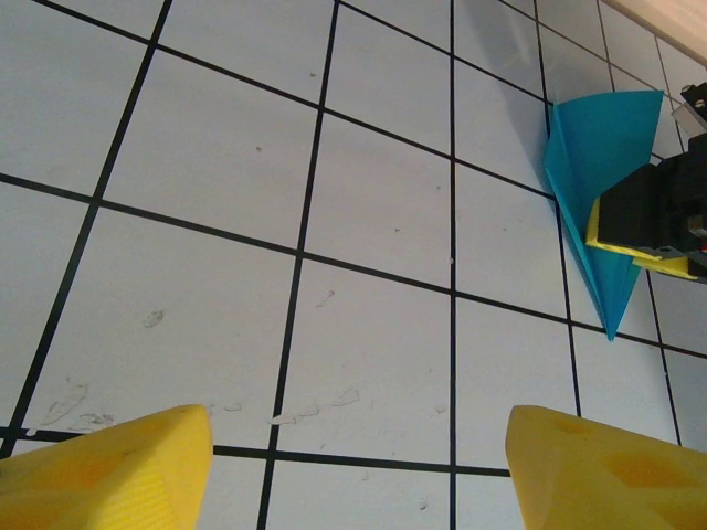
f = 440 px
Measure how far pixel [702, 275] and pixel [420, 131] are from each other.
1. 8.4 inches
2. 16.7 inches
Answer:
1
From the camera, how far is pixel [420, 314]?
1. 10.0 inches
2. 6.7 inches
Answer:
1
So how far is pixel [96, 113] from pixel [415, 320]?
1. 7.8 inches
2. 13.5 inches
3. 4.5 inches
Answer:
1
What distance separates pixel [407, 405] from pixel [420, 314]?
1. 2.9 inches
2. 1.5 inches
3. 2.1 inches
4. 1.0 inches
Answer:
3
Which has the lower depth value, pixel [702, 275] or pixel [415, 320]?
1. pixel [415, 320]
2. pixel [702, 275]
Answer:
1
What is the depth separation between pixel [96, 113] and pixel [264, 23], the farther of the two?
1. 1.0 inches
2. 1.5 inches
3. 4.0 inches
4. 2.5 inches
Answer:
4
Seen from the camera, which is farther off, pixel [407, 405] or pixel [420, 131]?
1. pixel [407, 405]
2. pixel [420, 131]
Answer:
2
